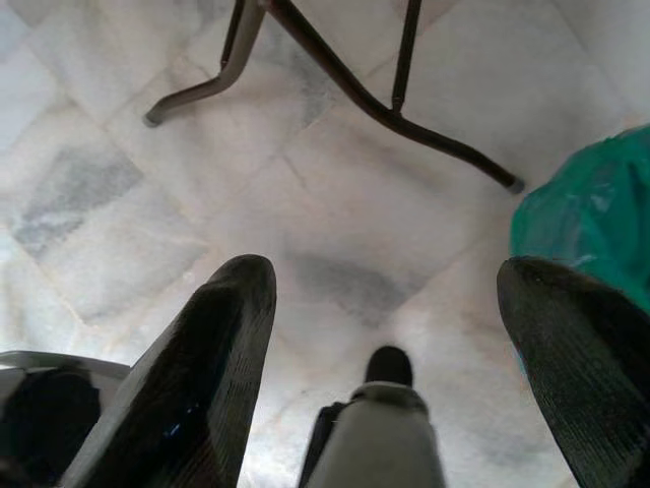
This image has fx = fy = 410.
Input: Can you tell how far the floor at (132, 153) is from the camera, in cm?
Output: The floor at (132, 153) sits about 74.3 centimeters away.
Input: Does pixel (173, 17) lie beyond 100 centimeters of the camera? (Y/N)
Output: N.
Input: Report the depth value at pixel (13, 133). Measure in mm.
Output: It's roughly 792 millimeters from the lens.
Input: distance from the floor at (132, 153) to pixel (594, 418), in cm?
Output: My estimate is 80.6 centimeters.
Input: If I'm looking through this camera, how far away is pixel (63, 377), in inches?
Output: Depth: 12.0 inches.
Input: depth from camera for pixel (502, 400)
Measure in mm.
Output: It's 591 millimeters away.
